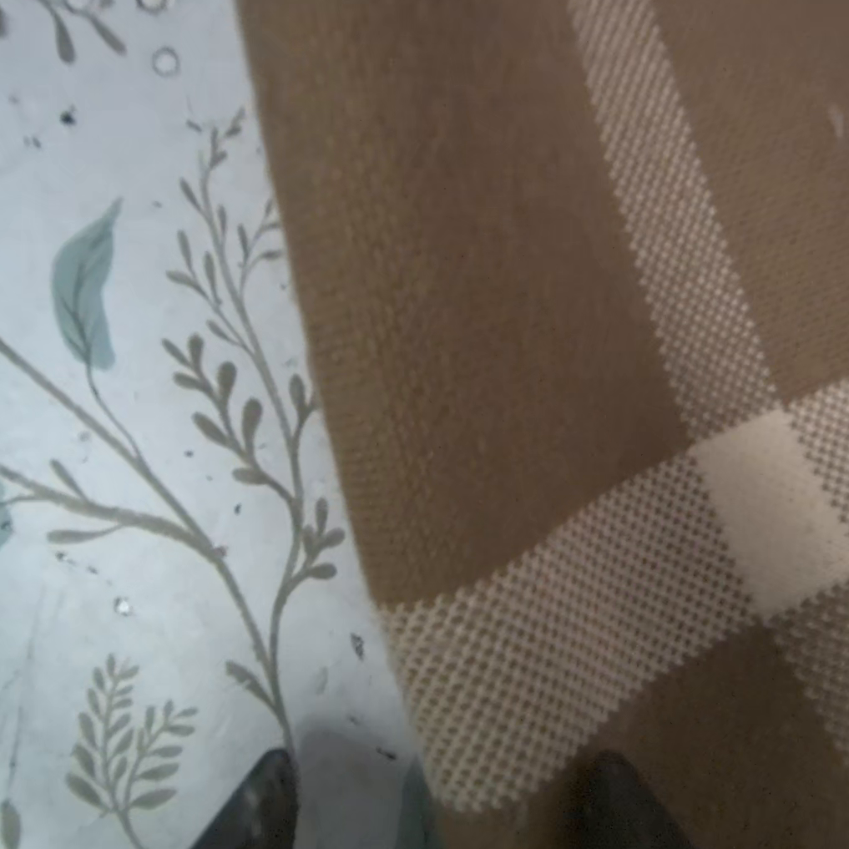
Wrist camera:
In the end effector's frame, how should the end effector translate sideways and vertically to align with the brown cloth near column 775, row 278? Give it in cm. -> right: 6.5, up: 7.0
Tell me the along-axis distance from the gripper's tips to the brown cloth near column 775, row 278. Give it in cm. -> 5.4
